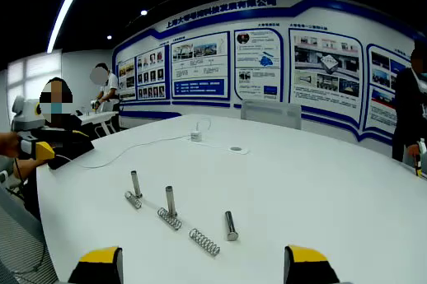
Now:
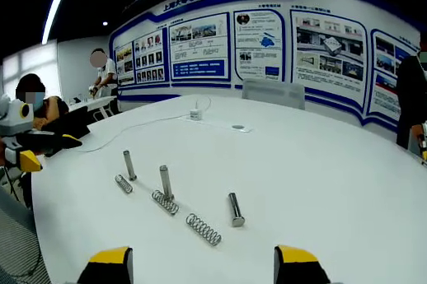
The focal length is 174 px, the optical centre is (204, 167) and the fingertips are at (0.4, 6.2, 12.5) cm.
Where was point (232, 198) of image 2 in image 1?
[228, 215]
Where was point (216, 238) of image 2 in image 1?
[215, 249]
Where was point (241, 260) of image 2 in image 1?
[236, 269]
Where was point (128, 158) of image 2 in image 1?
[135, 177]
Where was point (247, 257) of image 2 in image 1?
[242, 267]
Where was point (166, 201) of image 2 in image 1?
[170, 217]
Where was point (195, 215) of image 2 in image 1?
[197, 230]
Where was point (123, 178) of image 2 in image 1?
[132, 194]
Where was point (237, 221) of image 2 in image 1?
[232, 235]
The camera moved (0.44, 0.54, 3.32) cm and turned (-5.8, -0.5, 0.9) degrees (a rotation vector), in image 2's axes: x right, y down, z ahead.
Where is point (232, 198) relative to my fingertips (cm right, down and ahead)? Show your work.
Match in image 1: (228, 215)
Lens distortion: small
Corrected for the turn = (228, 215) rotated by (5.8, 0.5, -0.9) degrees = (230, 196)
Shift in x = 230 - 232 = -2 px, too small to triangulate
Depth by eye ≈ 24.4 cm
Right of the camera = (x - centre x) · depth / focal length = (232 - 204) · 24.4 / 174 = 3.9 cm
Down from the camera = (y - centre y) · depth / focal length = (198 - 167) · 24.4 / 174 = 4.3 cm
Offset = (right, down, depth) - fingertips = (3.9, 4.3, 24.4) - (0.4, 6.2, 12.5) = (3.5, -1.9, 11.9) cm
If I closed now, would that point be between the fingertips? no
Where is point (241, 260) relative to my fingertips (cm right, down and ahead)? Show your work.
Match in image 1: (236, 269)
Lens distortion: too large to triangulate
Depth by eye ≈ 17.1 cm
Right of the camera ≈ 4.1 cm
Down from the camera ≈ 10.4 cm
Offset = (right, down, depth) - fingertips = (4.1, 10.4, 17.1) - (0.4, 6.2, 12.5) = (3.7, 4.2, 4.6) cm
If I closed now, would that point be between the fingertips? no
